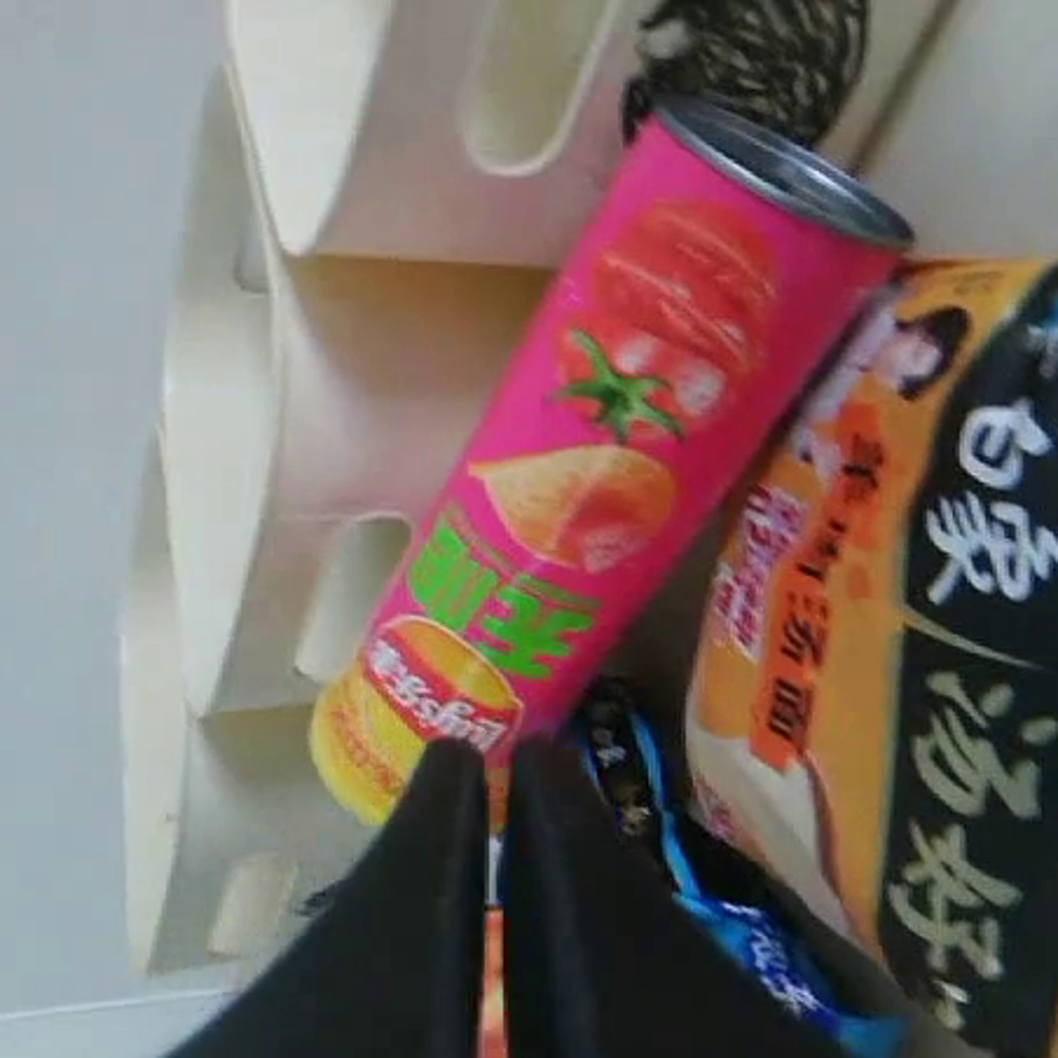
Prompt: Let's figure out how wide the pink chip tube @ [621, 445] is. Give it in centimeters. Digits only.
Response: 6.2

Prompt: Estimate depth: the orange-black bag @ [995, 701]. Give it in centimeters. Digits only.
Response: 20.9

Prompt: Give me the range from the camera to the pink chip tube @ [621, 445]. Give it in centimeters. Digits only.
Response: 27.4

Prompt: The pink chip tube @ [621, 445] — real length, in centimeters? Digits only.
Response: 21.7

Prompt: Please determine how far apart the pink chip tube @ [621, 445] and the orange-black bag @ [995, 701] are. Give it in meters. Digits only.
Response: 0.102

